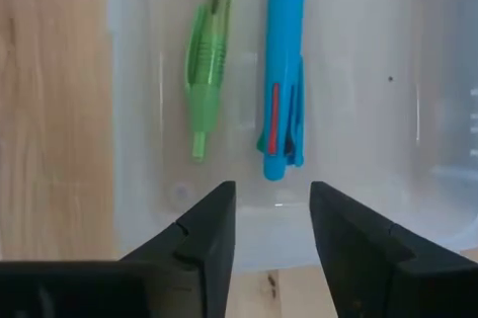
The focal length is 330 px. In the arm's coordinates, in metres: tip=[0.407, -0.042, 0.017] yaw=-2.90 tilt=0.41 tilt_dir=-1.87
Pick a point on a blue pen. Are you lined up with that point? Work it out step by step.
Blue pen: at (281, 139)
Going straight down, the gripper lands at: (254, 183)
Gap right in the image ≈ 0.006 m
Gap up in the image ≈ 0.018 m
Image right, in the arm's axes = (cos(yaw), sin(yaw)) = (cos(-2.90), sin(-2.90)) = (-0.971, -0.239)
Image up, in the arm's axes = (-sin(yaw), cos(yaw)) = (0.239, -0.971)
Move = gap right · image right + gap up · image up = 0.006 · (-0.971, -0.239) + 0.018 · (0.239, -0.971) = (-0.002, -0.019) m
Target = tip + move = (0.407, -0.042) + (-0.002, -0.019) = (0.405, -0.061) m
Length of the move = √((-0.002)² + (-0.019)²) = 0.019 m
Lined up (within 0.02 m)? 0.019 < 0.02, so yes
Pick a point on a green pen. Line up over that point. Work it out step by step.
Green pen: at (207, 48)
Going straight down, the gripper lands at: (254, 183)
Gap right in the image ≈ -0.021 m
Gap up in the image ≈ 0.050 m
Image right, in the arm's axes = (cos(yaw), sin(yaw)) = (cos(-2.90), sin(-2.90)) = (-0.971, -0.239)
Image up, in the arm's axes = (-sin(yaw), cos(yaw)) = (0.239, -0.971)
Move = gap right · image right + gap up · image up = -0.021 · (-0.971, -0.239) + 0.050 · (0.239, -0.971) = (0.032, -0.044) m
Target = tip + move = (0.407, -0.042) + (0.032, -0.044) = (0.439, -0.086) m
Length of the move = √(0.032² + (-0.044)²) = 0.054 m
Lined up already (within 0.02 m)? 0.054 ≥ 0.02, so no
